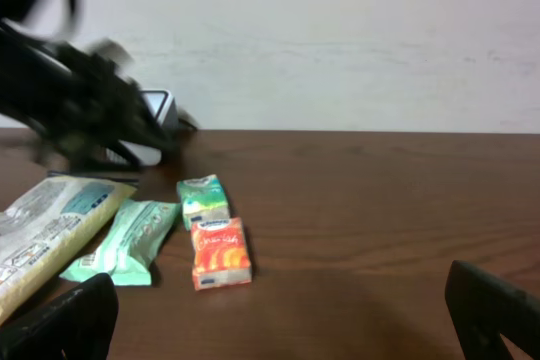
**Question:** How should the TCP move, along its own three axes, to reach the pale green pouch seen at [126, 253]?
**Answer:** Left: 133 mm / down: 112 mm / forward: 165 mm.

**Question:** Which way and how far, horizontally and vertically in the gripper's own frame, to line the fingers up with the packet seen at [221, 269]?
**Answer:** Left: 47 mm / down: 121 mm.

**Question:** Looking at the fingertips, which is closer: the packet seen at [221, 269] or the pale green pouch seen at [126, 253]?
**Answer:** The packet.

